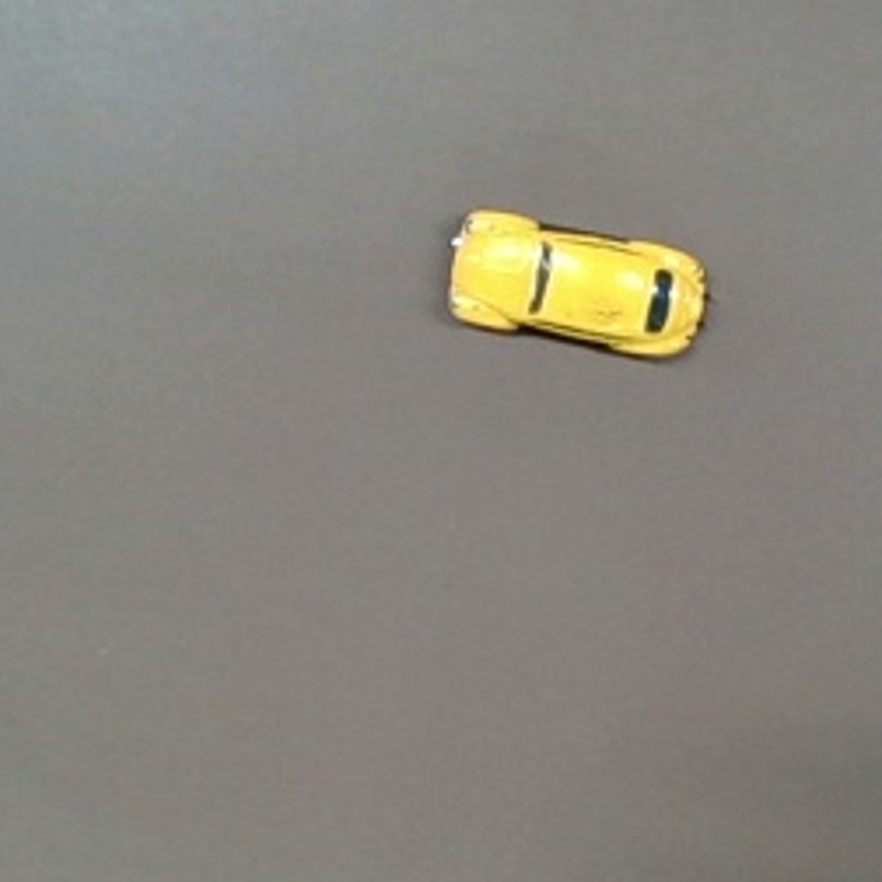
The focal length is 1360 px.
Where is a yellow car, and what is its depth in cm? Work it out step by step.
Position in the image: (610, 292)
Endpoints: (452, 261), (702, 311)
Size in the image = √((702 - 452)² + (311 - 261)²) = 255 px
True size ≈ 10.6 cm
Distance from the camera = focal length · true size / size in the image = 1360 · 10.6 / 255 = 56.5 cm
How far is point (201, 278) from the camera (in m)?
0.594
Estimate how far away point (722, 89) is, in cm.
57.2
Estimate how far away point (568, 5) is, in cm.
57.0
